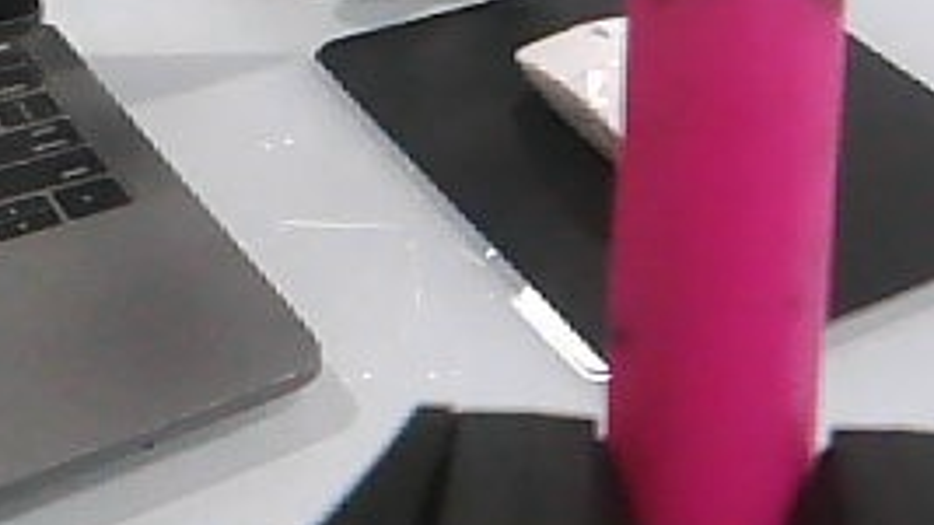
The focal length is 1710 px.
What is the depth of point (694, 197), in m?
0.105
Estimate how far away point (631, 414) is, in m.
0.109
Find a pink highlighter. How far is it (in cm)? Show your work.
Location: (725, 211)
Edges: (622, 485), (797, 495)
Size in the image = sqrt((797 - 622)**2 + (495 - 485)**2) = 175 px
Real size ~ 1.1 cm
Distance = focal length * real size / size in the image = 1710 * 1.1 / 175 = 10.7 cm
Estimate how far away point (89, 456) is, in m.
0.390
